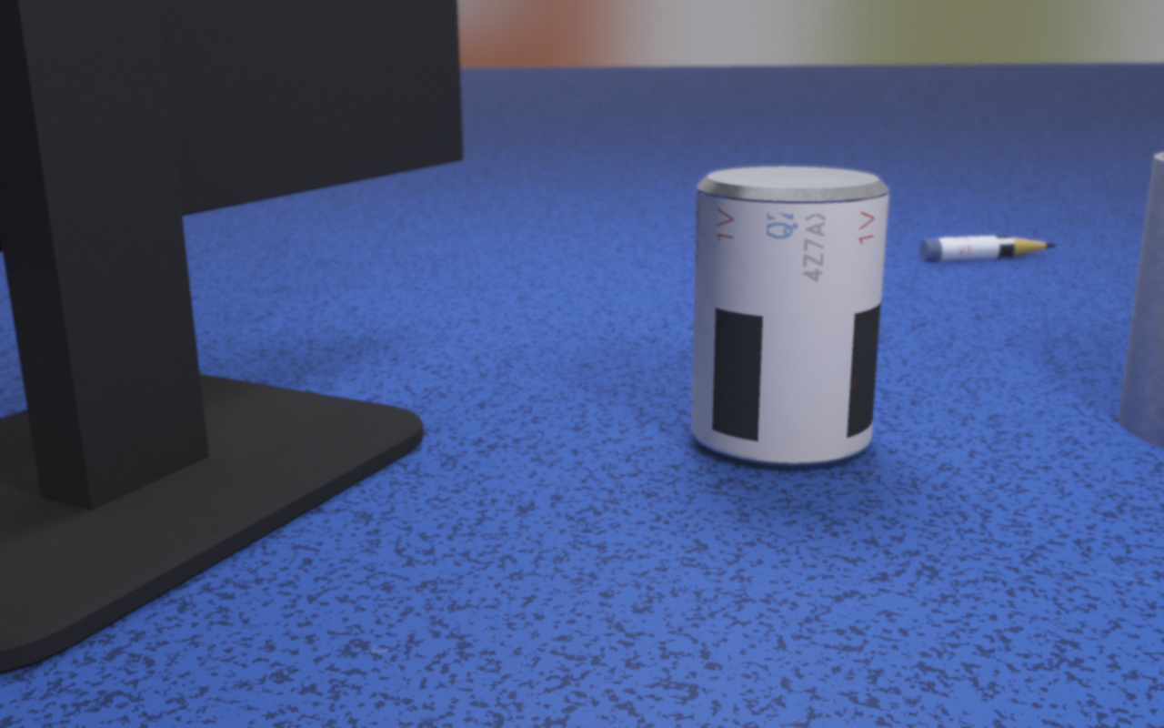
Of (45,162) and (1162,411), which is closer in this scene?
(45,162)

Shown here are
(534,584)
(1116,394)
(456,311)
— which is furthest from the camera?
(456,311)

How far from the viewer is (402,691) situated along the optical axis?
0.295 m

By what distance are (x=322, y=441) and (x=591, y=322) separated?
0.813 feet

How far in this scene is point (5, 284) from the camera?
774 mm

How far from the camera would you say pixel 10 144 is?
35.4 centimetres

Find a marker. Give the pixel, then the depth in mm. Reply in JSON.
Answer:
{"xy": [977, 248], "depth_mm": 816}

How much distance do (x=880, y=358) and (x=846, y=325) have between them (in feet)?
0.571

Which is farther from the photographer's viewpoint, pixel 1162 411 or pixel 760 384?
pixel 1162 411

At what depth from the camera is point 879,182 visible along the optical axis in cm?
42.7

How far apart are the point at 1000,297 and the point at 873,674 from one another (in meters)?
0.472

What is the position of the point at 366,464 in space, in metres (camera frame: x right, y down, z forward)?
(-0.083, 0.039, 0.431)

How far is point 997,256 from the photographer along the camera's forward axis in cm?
82.2

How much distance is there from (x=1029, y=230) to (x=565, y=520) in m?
0.687

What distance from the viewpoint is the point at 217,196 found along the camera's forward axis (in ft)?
1.492

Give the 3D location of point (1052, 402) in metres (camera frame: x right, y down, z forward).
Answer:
(0.216, 0.018, 0.516)

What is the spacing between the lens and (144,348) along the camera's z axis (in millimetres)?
396

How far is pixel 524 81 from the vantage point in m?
3.593
